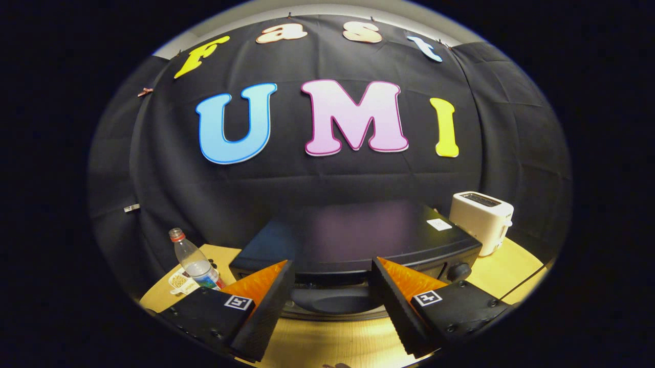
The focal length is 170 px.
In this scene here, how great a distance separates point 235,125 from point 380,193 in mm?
587

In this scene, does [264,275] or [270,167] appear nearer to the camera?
[264,275]

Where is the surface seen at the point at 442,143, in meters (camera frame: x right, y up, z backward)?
(0.465, 0.206, -0.555)

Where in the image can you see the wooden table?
(327, 342)

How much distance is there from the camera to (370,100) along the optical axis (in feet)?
1.635

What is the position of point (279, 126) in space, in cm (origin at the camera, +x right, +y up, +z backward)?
(-17.5, 22.5, -49.0)

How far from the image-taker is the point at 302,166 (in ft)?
1.709

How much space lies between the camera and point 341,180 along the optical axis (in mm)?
541

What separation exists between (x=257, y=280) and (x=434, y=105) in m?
0.811

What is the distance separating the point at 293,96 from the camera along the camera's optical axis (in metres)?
0.474

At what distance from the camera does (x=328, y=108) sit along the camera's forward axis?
0.492 m

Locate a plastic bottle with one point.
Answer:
(194,261)

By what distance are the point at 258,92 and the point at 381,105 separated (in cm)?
45.0

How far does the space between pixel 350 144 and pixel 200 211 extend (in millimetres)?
671

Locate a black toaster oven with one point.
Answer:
(358, 235)

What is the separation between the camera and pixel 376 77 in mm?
483

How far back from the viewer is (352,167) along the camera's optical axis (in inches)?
21.15

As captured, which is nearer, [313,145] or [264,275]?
[264,275]

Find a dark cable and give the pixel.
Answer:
(525, 280)

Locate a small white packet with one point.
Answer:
[180,282]

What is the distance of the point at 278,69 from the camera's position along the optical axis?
441 millimetres

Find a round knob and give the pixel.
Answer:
(459, 271)
